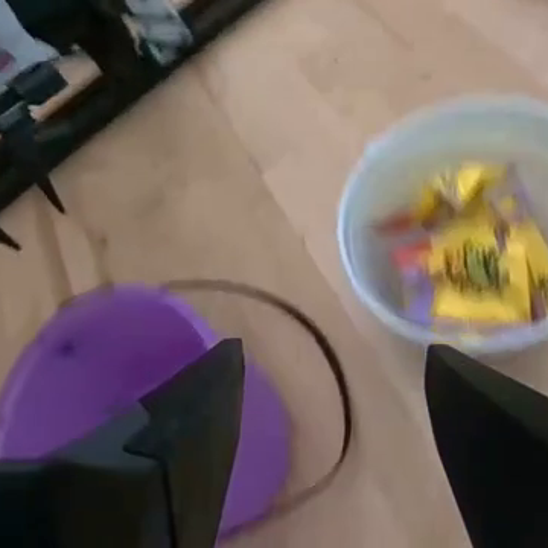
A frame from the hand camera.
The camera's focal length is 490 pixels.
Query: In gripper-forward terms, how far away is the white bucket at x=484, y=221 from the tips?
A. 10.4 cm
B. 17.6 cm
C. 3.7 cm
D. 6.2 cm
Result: B
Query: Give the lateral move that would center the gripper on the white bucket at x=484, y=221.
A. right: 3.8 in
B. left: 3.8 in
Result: A
